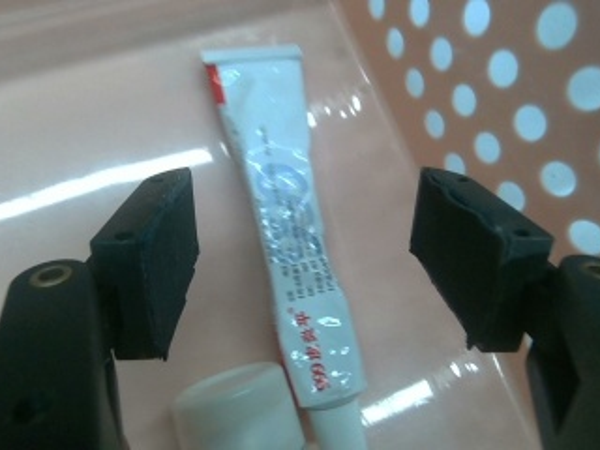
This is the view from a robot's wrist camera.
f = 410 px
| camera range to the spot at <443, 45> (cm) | 11.6 |
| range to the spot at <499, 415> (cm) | 14.0 |
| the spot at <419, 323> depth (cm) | 14.1 |
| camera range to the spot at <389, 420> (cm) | 13.3 |
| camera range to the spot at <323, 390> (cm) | 11.7 |
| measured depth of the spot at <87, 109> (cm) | 13.1 |
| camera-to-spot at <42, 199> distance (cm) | 12.4 |
